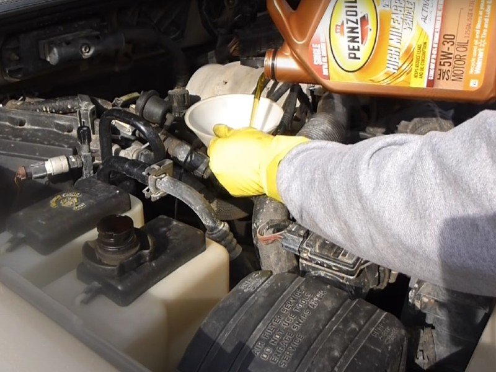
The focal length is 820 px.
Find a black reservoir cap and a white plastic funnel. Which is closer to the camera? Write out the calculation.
Black reservoir cap: pixel (67, 214), depth ≈ 93.9 cm
White plastic funnel: pixel (231, 114), depth ≈ 120.9 cm
Compare the depths: 93.9 < 120.9
Closer to the camera: black reservoir cap
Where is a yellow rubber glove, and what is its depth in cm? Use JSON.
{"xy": [249, 159], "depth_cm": 102.7}
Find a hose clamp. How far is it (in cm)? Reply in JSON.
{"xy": [156, 176], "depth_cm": 98.6}
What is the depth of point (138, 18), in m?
1.265
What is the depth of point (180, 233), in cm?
94.4
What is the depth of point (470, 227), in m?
0.782
